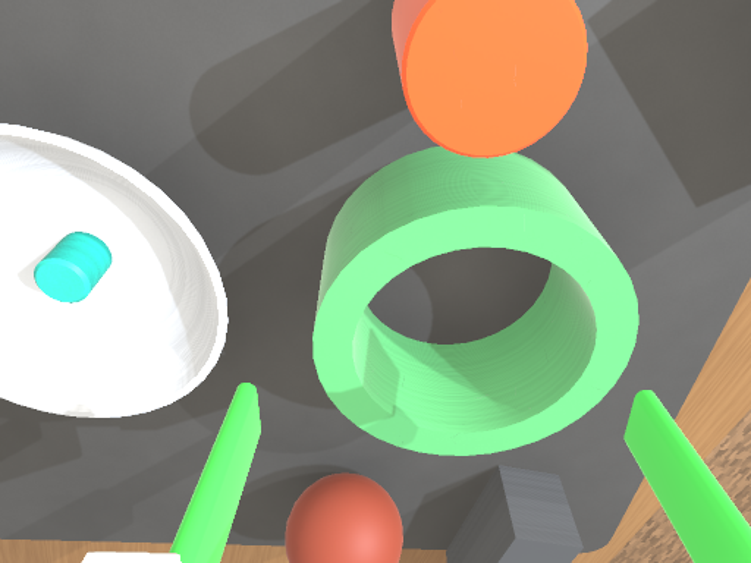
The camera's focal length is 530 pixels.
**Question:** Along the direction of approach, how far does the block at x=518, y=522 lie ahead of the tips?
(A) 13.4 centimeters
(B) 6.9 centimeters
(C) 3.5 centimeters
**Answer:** B

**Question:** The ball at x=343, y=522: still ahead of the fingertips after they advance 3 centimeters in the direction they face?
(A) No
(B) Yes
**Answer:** B

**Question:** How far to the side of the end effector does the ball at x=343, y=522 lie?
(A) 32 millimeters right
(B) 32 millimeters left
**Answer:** B

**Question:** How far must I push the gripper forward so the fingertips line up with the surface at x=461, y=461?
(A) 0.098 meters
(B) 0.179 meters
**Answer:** A

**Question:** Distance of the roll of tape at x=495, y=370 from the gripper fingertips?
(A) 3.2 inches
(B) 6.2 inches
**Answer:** A

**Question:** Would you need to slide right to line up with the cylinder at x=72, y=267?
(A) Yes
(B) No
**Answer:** B

